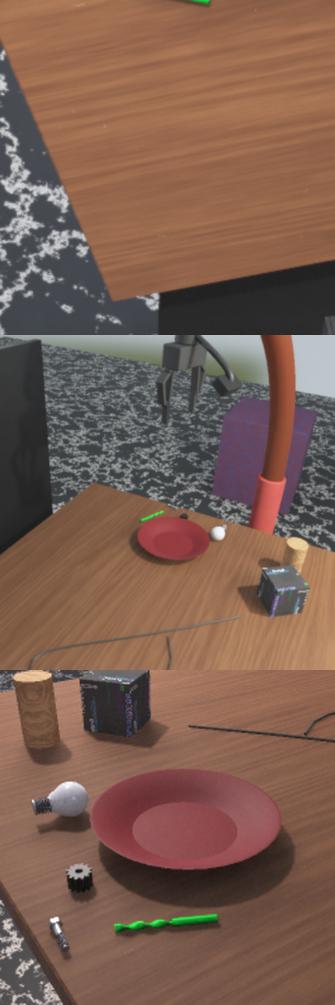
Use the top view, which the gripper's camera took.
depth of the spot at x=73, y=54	45.2 cm
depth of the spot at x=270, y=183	50.9 cm
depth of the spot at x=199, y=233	53.6 cm
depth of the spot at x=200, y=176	50.6 cm
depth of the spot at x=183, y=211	52.4 cm
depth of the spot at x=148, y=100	47.1 cm
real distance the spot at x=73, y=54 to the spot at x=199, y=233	16.2 cm
